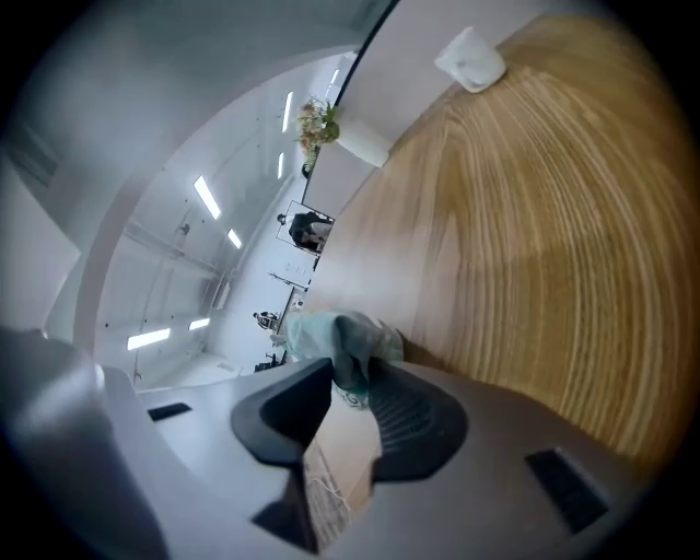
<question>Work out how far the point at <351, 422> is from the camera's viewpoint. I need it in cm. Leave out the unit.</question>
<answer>15.3</answer>
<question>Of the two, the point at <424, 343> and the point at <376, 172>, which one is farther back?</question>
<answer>point at <376, 172></answer>
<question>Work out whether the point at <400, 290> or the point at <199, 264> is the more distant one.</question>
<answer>point at <199, 264></answer>
